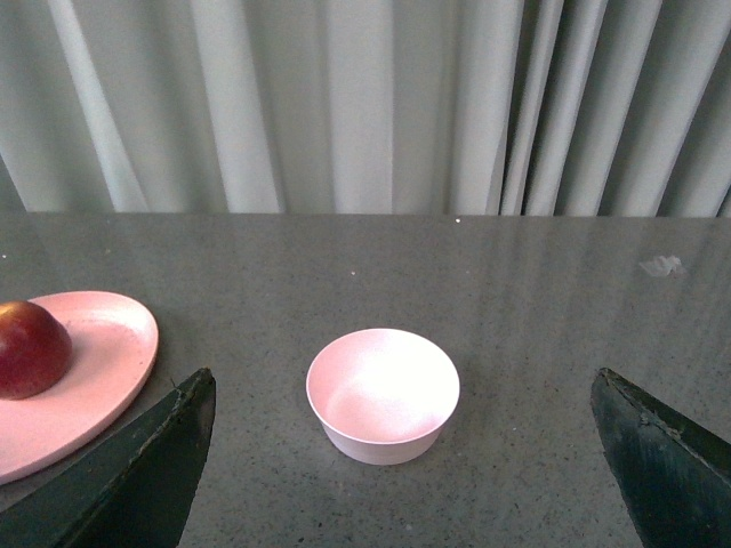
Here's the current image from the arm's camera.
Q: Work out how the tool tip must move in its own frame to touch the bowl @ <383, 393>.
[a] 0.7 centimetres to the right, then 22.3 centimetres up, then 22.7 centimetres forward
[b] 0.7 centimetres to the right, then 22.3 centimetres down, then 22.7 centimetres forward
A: b
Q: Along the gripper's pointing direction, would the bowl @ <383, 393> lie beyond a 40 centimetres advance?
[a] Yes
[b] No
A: b
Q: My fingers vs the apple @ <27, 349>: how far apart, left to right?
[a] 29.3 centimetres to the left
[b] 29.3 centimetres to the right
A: a
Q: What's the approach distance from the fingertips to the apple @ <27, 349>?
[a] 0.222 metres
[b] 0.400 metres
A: a
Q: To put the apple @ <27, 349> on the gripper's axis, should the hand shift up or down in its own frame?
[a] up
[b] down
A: b
